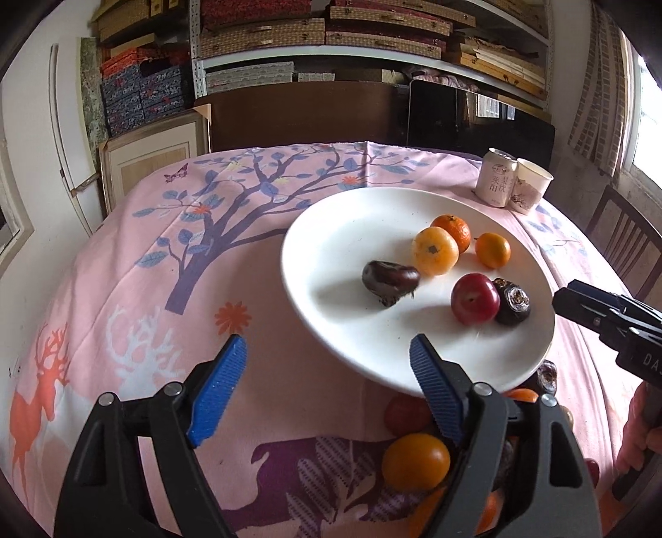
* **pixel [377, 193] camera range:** 292 millimetres
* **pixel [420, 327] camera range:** 182 millimetres
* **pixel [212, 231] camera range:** 283 millimetres
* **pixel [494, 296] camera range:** 160 millimetres
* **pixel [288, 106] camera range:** 907 millimetres
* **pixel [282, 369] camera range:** 165 millimetres
